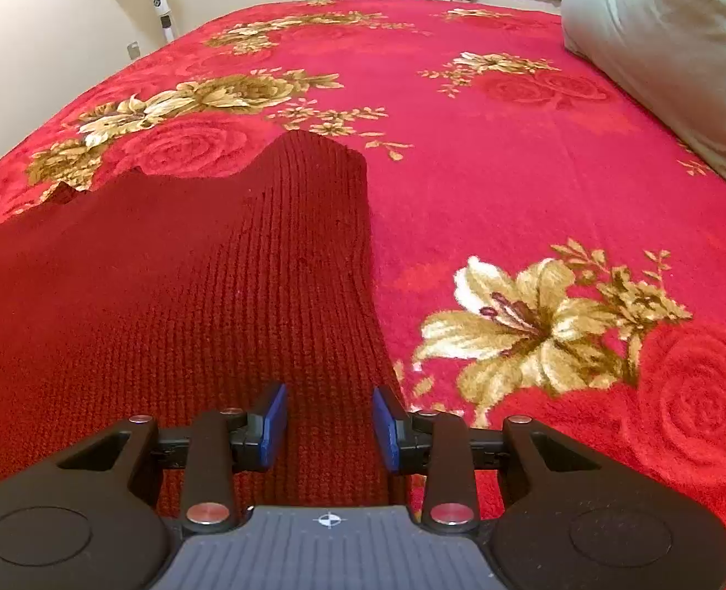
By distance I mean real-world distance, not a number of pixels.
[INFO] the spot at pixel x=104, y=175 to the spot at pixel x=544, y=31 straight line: 111 centimetres
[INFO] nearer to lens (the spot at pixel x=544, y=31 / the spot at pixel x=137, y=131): the spot at pixel x=137, y=131
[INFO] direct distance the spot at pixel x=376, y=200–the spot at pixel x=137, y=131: 41 centimetres
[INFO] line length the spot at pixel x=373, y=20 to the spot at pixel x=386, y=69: 44 centimetres
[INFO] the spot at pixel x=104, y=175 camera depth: 42 centimetres
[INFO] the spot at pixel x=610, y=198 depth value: 35 centimetres
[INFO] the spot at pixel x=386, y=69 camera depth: 60 centimetres
